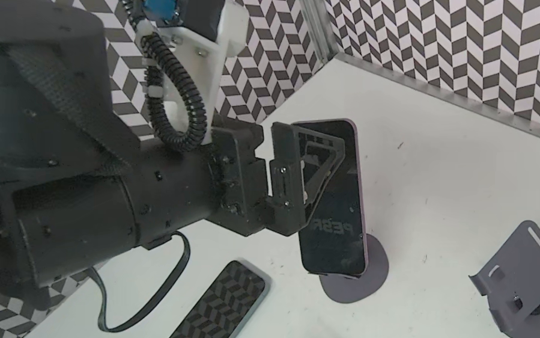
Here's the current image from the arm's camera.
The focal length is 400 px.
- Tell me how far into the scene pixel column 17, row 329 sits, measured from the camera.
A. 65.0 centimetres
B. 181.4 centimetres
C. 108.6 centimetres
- A
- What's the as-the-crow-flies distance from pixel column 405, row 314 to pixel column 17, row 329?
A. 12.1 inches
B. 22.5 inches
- B
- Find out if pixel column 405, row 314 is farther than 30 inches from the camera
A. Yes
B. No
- B
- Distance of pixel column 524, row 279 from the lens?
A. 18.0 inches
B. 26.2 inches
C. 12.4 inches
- C
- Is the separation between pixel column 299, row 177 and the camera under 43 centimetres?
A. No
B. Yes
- B
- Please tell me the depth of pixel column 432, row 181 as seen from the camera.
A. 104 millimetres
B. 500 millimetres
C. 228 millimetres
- B
